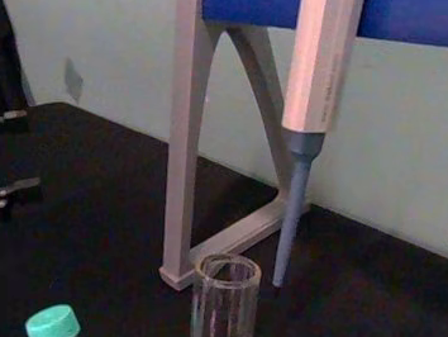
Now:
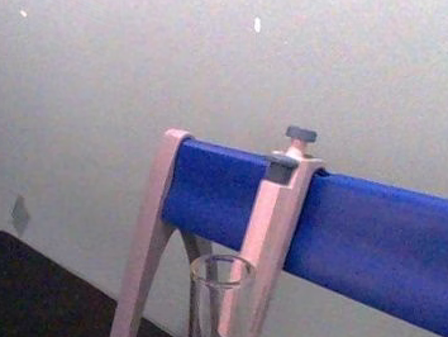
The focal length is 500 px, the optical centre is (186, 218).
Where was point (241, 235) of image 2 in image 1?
[297, 3]
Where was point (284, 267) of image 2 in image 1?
[358, 32]
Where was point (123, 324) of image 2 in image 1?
[179, 158]
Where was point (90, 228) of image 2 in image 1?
[142, 76]
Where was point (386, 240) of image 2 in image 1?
out of view
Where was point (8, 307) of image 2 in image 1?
[72, 170]
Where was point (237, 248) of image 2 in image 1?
[296, 28]
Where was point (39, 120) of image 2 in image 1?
out of view
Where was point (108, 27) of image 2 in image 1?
out of view
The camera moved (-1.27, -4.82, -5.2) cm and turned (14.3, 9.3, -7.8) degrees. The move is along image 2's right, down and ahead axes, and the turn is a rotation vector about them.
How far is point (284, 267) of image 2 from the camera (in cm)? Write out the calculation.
In image 1: (358, 32)
Lens distortion: small
Without the rotation = (358, 32) rotated by (-14.3, -9.3, 7.8) degrees = (278, 186)
Disparity in y = 186 - 267 = -81 px
Pixels from centre = 186 - 218 = -32 px
Depth = (focal length * move down - pixels from centre * move ahead) / disparity = (500 * (-4.82) - (-32) * (-5.2)) / (-81) = (-2410 - 166.4) / (-81) = -2576.4 / (-81) = 31.8 cm
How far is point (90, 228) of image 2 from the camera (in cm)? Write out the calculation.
In image 1: (142, 76)
Lens distortion: small
Without the rotation = (142, 76) rotated by (-14.3, -9.3, 7.8) degrees = (73, 192)
Disparity in y = 192 - 228 = -36 px
Pixels from centre = 192 - 218 = -26 px
Depth = (focal length * move down - pixels from centre * move ahead) / disparity = (500 * (-4.82) - (-26) * (-5.2)) / (-36) = (-2410 - 135.2) / (-36) = -2545.2 / (-36) = 70.7 cm
